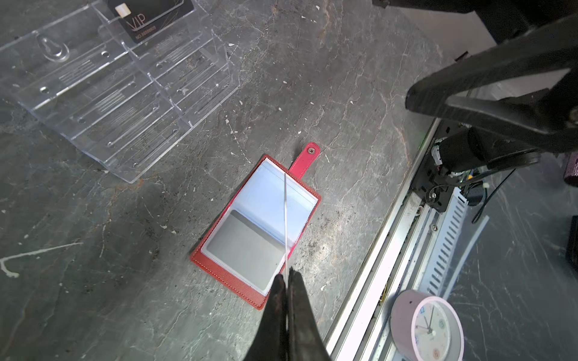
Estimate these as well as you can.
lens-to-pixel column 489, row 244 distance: 36.2 centimetres
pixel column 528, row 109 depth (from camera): 9.3 centimetres
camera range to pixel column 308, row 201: 29.1 centimetres
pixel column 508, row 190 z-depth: 41.2 centimetres
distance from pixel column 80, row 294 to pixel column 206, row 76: 28.8 centimetres
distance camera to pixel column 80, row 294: 21.0 centimetres
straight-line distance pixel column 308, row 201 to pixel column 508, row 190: 43.7 centimetres
